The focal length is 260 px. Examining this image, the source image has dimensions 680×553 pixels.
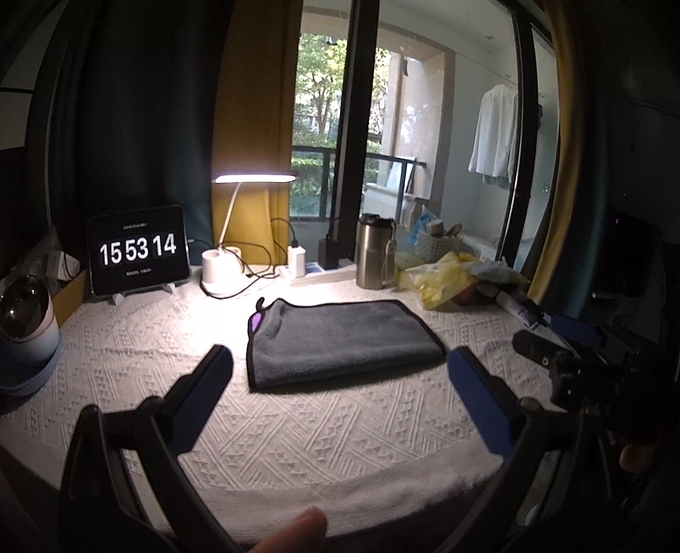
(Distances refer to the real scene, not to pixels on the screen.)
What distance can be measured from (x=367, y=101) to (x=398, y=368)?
67.9 centimetres

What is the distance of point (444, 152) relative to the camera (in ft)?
6.92

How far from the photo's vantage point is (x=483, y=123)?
1.56m

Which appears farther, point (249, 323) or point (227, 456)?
point (249, 323)

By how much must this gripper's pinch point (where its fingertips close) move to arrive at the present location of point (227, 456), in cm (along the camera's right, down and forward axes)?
(-11.5, 15.4, 7.5)

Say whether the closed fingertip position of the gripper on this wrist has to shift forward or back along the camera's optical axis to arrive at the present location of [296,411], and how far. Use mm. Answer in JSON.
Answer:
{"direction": "forward", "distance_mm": 150}

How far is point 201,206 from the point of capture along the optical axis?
531 millimetres

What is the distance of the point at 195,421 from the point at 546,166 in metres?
2.42

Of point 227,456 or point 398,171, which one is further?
point 398,171

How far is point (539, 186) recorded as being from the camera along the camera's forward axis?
5.118ft

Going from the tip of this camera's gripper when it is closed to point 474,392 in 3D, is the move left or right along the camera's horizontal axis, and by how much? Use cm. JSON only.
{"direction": "right", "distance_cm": 5.3}

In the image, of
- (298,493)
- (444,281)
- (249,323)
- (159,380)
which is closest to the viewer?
(298,493)

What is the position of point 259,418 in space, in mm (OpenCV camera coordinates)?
(-91, 167, 261)

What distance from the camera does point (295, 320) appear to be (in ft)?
1.45

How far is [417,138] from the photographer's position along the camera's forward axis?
91.90 inches

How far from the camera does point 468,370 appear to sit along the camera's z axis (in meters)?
0.09

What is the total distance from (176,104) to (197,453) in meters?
0.61

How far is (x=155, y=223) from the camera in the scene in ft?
1.56

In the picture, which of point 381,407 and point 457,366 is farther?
point 381,407

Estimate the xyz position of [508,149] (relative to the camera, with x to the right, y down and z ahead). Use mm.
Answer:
(1201, -879, 1384)

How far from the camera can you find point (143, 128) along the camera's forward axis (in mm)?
385

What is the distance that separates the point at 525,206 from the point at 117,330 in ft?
4.82

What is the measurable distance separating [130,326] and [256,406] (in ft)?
0.96

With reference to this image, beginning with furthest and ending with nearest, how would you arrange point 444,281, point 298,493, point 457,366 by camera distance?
point 444,281
point 298,493
point 457,366

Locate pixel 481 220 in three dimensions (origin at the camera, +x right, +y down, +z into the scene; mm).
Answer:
(1465, -560, 2328)

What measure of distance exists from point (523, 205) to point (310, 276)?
3.428 ft

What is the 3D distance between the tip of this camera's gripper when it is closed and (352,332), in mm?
300
